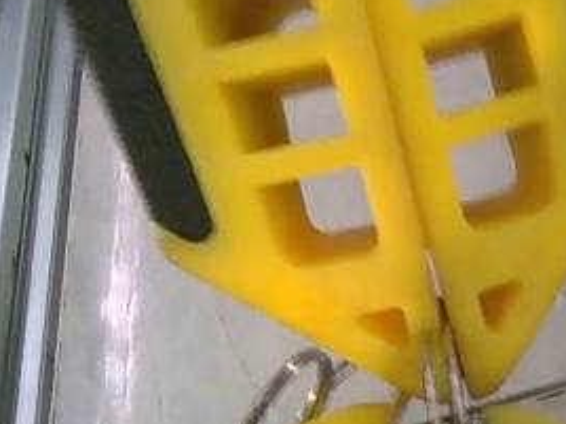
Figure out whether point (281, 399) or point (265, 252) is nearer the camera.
Point (265, 252).
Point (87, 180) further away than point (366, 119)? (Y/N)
Y.
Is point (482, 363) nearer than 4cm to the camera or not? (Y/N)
N.
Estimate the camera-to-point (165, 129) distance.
Approximately 8cm.
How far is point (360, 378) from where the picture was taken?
Approximately 26cm.
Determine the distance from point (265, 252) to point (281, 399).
Approximately 19cm.
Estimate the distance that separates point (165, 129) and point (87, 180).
Approximately 22cm.
